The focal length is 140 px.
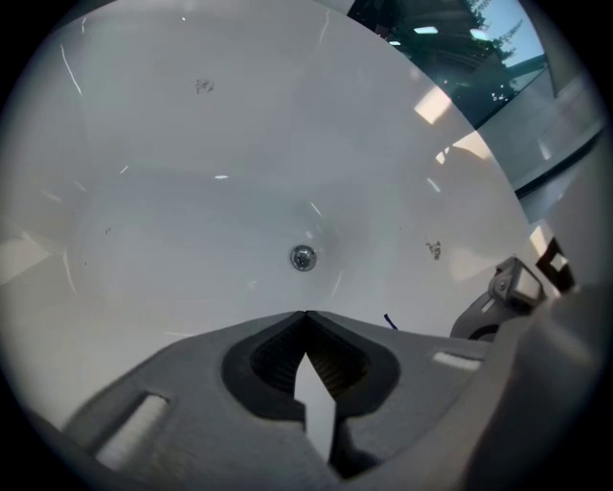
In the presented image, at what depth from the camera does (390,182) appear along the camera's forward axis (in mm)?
294

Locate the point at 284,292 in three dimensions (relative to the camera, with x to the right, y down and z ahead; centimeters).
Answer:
(-5.4, 11.5, 32.9)

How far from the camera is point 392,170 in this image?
0.921 ft

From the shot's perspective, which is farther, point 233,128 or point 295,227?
point 295,227

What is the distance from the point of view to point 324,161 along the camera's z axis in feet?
1.05

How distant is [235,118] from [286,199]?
0.23 m

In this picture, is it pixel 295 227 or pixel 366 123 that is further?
pixel 295 227

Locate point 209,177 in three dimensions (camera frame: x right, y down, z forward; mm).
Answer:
(-256, -174, 314)

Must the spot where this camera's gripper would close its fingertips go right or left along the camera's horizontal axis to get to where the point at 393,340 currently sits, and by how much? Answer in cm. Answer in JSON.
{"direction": "right", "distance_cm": 3.4}

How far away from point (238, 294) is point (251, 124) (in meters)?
0.37

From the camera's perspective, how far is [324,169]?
336mm

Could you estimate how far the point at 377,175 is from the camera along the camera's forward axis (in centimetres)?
30.4

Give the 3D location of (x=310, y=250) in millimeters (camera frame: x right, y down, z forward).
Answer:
(8, 17, 377)

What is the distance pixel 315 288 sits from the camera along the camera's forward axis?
1.165ft

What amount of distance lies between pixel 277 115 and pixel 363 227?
0.32m

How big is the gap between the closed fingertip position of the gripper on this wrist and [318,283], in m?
0.26

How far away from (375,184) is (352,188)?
0.06 m

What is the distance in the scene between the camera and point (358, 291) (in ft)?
1.14

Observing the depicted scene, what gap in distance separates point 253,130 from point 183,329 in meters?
0.47

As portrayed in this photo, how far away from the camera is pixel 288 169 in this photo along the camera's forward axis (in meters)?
0.34

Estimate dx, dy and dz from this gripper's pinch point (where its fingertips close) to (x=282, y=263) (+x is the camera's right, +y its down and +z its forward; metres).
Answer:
(-0.070, -0.007, 0.236)

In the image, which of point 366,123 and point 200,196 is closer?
point 366,123

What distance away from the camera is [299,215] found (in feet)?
1.28

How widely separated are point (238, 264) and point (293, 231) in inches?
6.29

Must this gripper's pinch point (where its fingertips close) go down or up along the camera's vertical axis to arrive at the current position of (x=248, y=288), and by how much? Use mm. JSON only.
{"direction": "down", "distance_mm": 46}
